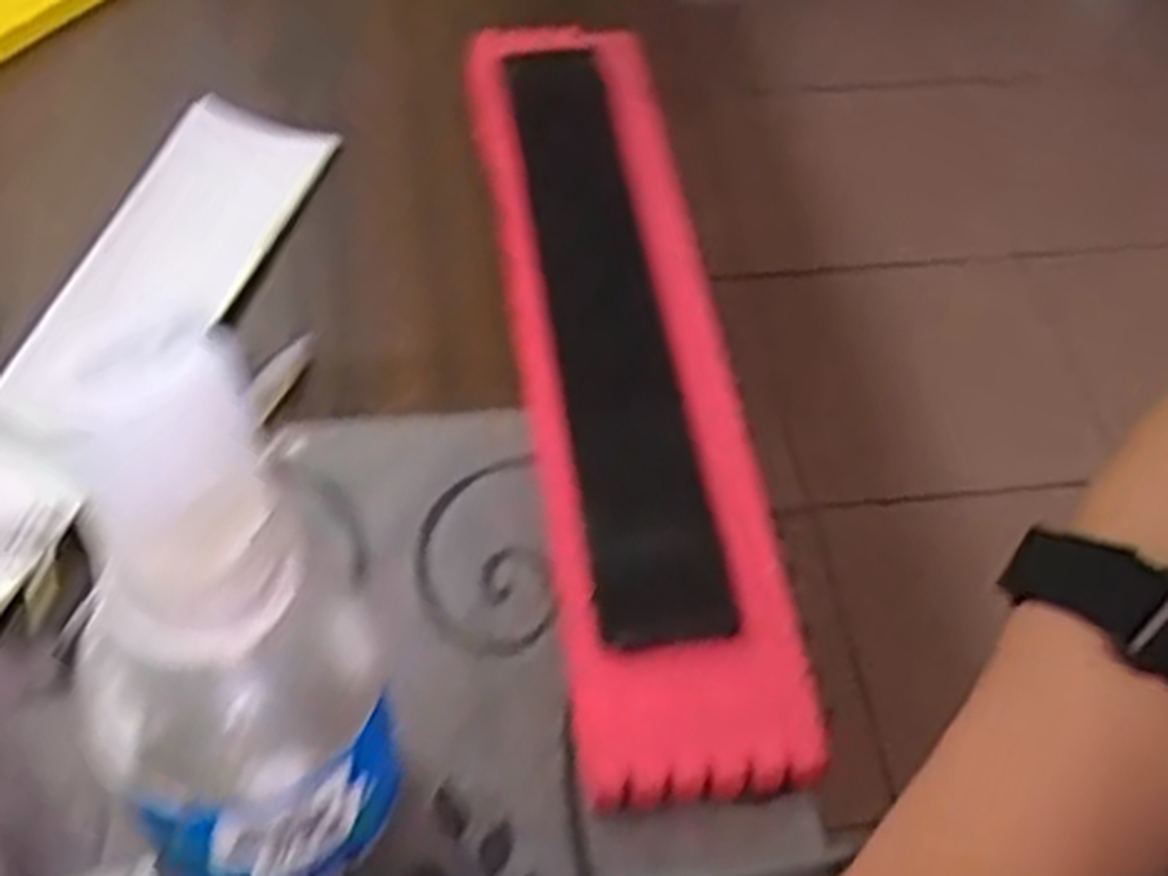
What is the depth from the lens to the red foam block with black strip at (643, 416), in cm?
48.4
